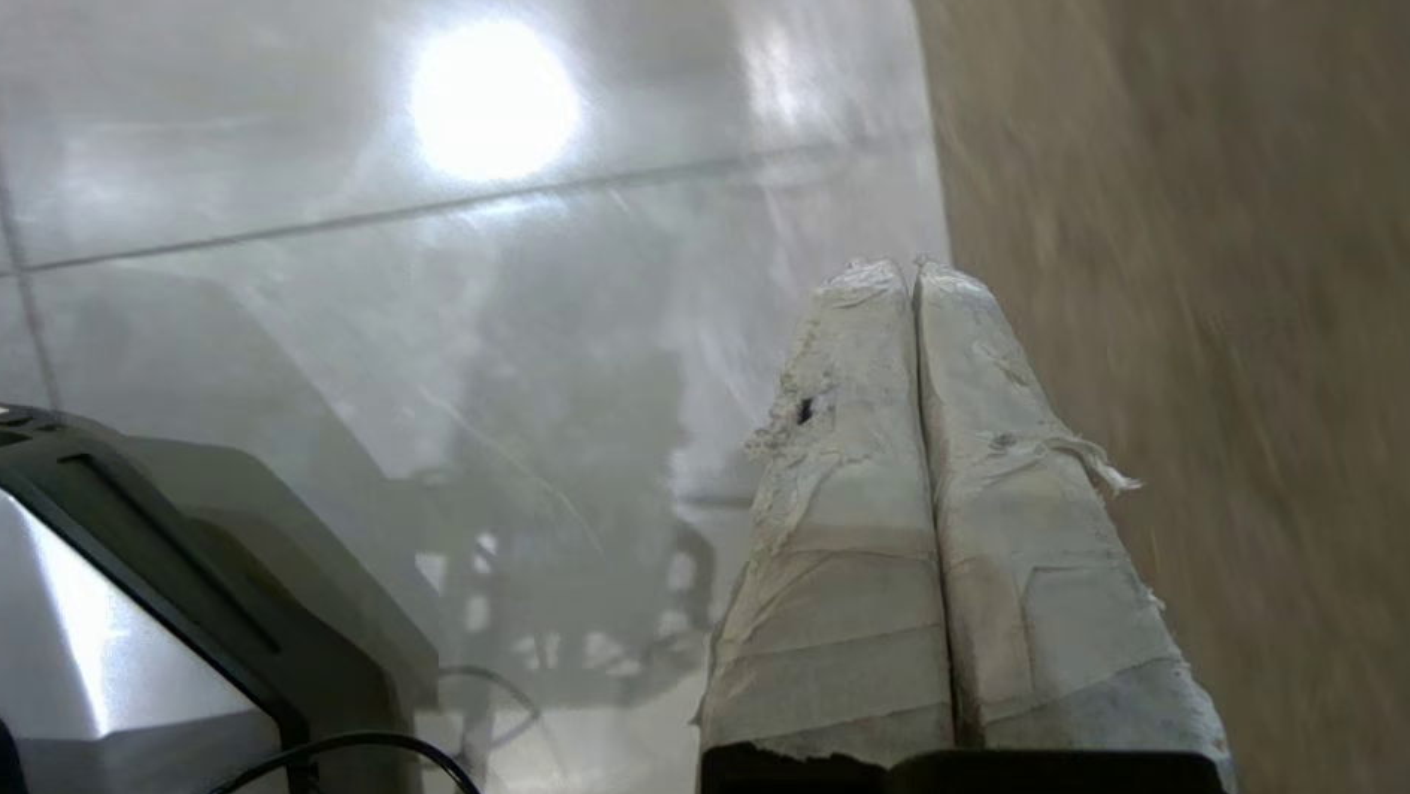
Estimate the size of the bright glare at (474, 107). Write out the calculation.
Real size ≈ 9.8 cm
Edges: (416, 125), (568, 79)
Size in pixels = √((568 - 416)² + (125 - 79)²) = 159 px
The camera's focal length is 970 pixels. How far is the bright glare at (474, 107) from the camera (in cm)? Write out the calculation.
Distance from the camera = focal length · real size / size in pixels = 970 · 9.8 / 159 = 59.8 cm
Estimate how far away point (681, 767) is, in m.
0.679
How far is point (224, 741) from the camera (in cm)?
39.9
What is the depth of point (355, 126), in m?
0.586
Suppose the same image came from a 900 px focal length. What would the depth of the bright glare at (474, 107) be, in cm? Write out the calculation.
Distance from the camera = focal length · real size / size in pixels = 900 · 9.8 / 159 = 55.5 cm
